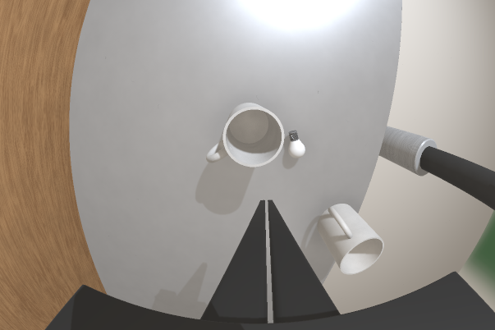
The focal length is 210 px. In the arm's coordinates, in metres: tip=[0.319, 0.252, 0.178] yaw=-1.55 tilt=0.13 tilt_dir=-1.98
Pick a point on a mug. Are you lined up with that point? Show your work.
Mug: at (249, 136)
Where the gripper would land: (249, 141)
Error right in the picture: about 0.000 m
Error up in the picture: about 0.008 m
Picture right, in the arm's axes = (cos(yaw), sin(yaw)) = (cos(-1.55), sin(-1.55)) = (0.021, -1.000)
Picture up, in the arm's axes = (-sin(yaw), cos(yaw)) = (1.000, 0.021)
Move = error right * picture right + error up * picture up = 0.000 * (0.021, -1.000) + 0.008 * (1.000, 0.021) = (0.008, 0.000) m
Target = tip + move = (0.319, 0.252) + (0.008, 0.000) = (0.327, 0.252) m
Distance to move = sqrt(0.008^2 + 0.000^2) = 0.008 m
Lined up (within 0.02 m)? 0.008 < 0.02, so yes
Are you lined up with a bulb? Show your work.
Bulb: at (295, 145)
Where the gripper would land: (249, 141)
Error right in the picture: about 0.069 m
Error up in the picture: about -0.005 m
Picture right, in the arm's axes = (cos(yaw), sin(yaw)) = (cos(-1.55), sin(-1.55)) = (0.021, -1.000)
Picture up, in the arm's axes = (-sin(yaw), cos(yaw)) = (1.000, 0.021)
Move = error right * picture right + error up * picture up = 0.069 * (0.021, -1.000) + (-0.005) * (1.000, 0.021) = (-0.004, -0.069) m
Target = tip + move = (0.319, 0.252) + (-0.004, -0.069) = (0.315, 0.183) m
Distance to move = sqrt((-0.004)^2 + (-0.069)^2) = 0.069 m
Lined up (within 0.02 m)? 0.069 >= 0.02, so no
